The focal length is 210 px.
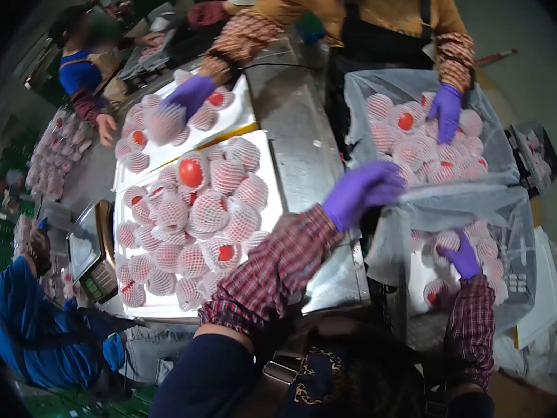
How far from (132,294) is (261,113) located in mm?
709

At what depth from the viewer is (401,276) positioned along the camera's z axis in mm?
330

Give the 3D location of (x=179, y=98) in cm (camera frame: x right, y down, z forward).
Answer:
(-21.1, -23.2, 37.1)

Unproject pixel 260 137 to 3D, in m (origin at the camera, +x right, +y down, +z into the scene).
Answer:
(-0.050, -0.192, 0.553)

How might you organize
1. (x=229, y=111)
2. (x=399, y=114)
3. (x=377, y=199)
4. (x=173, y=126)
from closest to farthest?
1. (x=377, y=199)
2. (x=173, y=126)
3. (x=399, y=114)
4. (x=229, y=111)

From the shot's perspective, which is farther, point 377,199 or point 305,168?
point 305,168

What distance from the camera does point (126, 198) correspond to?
1.845 ft

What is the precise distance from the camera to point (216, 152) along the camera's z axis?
53.6cm

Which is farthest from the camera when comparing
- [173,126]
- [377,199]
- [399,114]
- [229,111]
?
[229,111]

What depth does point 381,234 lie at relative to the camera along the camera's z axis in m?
0.387

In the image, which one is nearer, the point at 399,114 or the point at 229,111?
the point at 399,114

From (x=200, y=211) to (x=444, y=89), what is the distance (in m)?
0.679

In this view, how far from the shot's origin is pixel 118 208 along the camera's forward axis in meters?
0.625

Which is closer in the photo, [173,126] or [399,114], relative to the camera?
[173,126]

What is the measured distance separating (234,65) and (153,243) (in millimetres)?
509

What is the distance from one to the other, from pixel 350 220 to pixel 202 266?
36.0 centimetres

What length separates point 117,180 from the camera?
672 millimetres

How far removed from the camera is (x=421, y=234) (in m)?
0.552

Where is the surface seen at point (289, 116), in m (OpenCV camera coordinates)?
(0.032, -0.296, 0.641)

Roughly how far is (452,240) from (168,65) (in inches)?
57.08

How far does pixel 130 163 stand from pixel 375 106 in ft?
2.747

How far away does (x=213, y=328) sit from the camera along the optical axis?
229mm

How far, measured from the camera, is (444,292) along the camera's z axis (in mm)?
451
